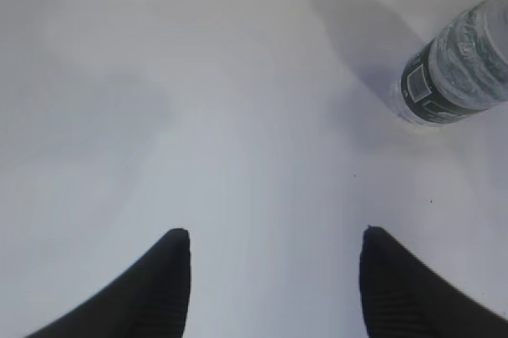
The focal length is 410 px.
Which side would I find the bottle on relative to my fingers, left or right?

right

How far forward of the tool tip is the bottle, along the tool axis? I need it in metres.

Estimated 0.132 m.

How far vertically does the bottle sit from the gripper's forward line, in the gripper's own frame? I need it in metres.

Approximately 0.032 m up.

